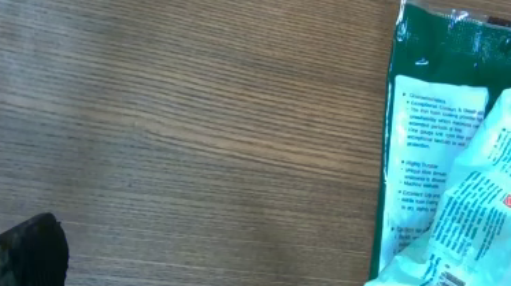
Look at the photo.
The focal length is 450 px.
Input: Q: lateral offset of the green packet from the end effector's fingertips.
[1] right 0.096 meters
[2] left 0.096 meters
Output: [1]
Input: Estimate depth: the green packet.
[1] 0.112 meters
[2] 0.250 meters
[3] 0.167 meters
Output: [2]
